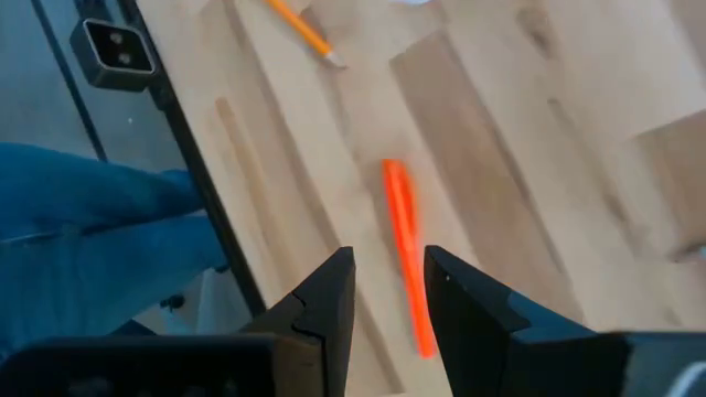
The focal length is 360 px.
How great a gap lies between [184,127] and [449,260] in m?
0.292

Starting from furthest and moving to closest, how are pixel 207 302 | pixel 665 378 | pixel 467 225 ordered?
pixel 207 302 → pixel 467 225 → pixel 665 378

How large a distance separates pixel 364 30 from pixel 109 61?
0.199 meters

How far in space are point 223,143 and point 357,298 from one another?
166 millimetres

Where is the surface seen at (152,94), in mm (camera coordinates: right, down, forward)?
(-180, -92, 309)

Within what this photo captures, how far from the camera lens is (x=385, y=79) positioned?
22.8 cm

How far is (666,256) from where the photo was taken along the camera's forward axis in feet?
0.594

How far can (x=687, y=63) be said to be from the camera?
0.542ft

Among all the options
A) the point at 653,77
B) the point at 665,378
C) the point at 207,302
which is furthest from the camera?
the point at 207,302

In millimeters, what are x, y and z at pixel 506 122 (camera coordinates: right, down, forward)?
(83, -44, 203)

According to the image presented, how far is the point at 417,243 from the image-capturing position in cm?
23.7

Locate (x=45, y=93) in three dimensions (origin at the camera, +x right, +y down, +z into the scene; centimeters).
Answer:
(-154.1, -52.7, 173.8)

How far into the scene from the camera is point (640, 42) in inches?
6.74

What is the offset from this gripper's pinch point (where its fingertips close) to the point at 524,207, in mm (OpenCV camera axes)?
(84, -14, 97)

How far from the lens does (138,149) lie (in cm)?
152.9

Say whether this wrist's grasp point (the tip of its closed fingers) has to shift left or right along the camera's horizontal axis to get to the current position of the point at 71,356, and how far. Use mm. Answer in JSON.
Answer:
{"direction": "left", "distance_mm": 39}

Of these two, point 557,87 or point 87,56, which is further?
point 87,56

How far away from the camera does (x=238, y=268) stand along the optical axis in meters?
0.313

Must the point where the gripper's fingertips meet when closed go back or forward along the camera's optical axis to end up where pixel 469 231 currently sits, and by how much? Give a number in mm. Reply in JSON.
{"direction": "forward", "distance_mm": 113}

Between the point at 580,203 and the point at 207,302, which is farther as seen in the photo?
the point at 207,302

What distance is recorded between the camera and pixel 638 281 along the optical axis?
7.41 inches

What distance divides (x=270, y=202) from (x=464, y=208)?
14.9 cm

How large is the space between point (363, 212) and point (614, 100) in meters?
0.156

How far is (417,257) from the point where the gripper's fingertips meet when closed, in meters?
0.133

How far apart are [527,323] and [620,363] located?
0.025 metres

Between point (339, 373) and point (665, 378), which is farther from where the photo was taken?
point (339, 373)

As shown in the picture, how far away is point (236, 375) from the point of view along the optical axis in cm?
3.6
